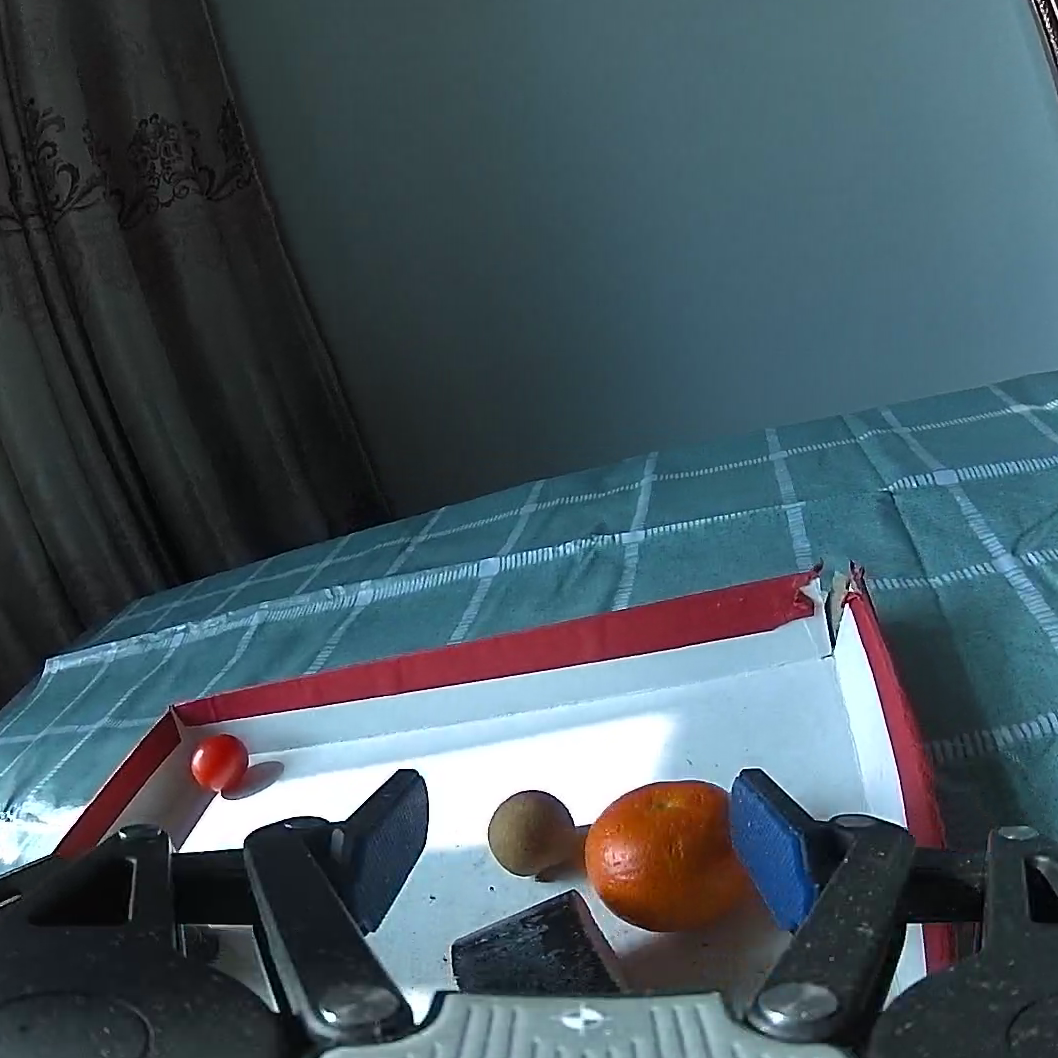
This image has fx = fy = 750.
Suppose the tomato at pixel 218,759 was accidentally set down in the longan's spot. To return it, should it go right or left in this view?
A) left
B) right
A) left
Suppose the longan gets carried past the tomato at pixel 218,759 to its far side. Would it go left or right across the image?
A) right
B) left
B) left
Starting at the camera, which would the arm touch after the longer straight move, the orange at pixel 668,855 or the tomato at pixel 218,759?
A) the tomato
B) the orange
A) the tomato
